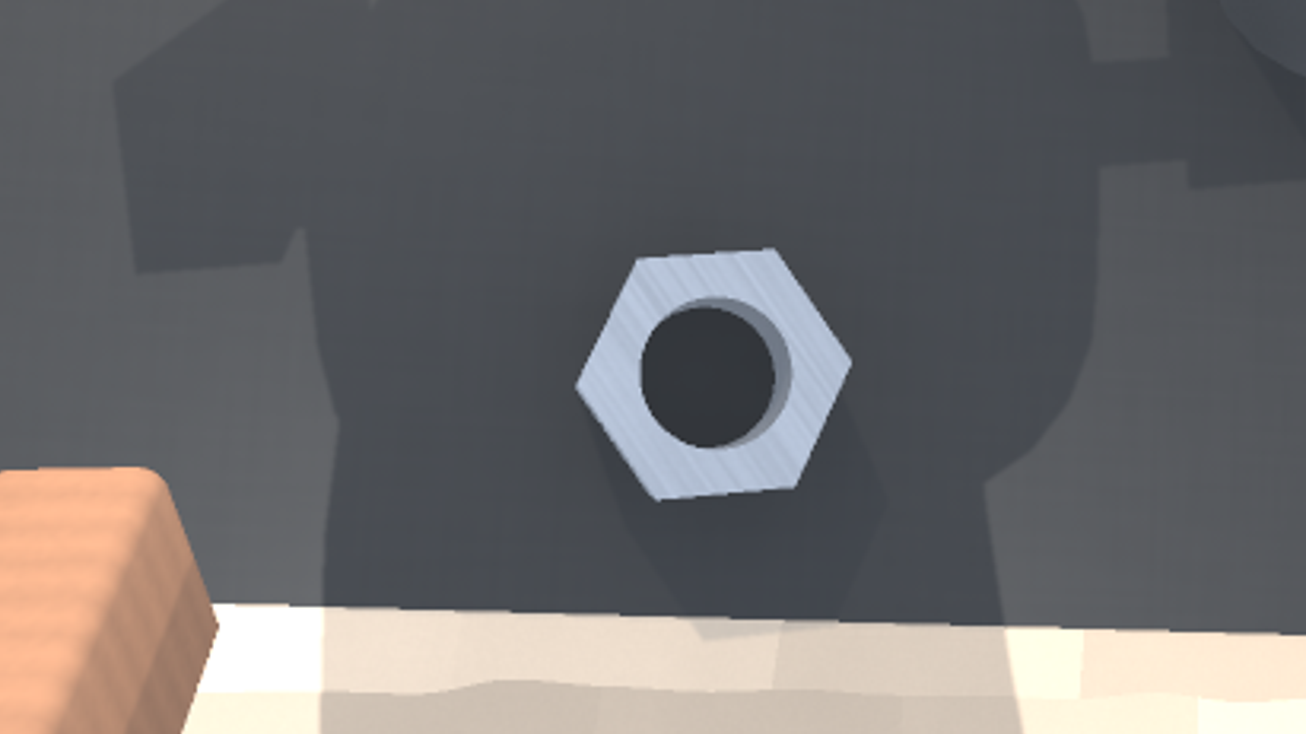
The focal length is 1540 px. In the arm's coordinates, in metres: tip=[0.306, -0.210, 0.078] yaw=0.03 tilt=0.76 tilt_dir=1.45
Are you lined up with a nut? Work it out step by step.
Nut: pixel (786, 341)
Spot straight below the gripper: (756, 484)
Gap right in the image ≈ 0.005 m
Gap up in the image ≈ 0.019 m
Image right, in the arm's axes = (cos(yaw), sin(yaw)) = (cos(0.03), sin(0.03)) = (1.000, 0.030)
Image up, in the arm's axes = (-sin(yaw), cos(yaw)) = (-0.030, 1.000)
Move = gap right × image right + gap up × image up = 0.005 × (1.000, 0.030) + 0.019 × (-0.030, 1.000) = (0.004, 0.019) m
Goal = tip + move = (0.306, -0.210) + (0.004, 0.019) = (0.310, -0.191) m
Distance to move = √(0.004² + 0.019²) = 0.019 m
Lined up (within 0.02 m)? 0.019 < 0.02, so yes
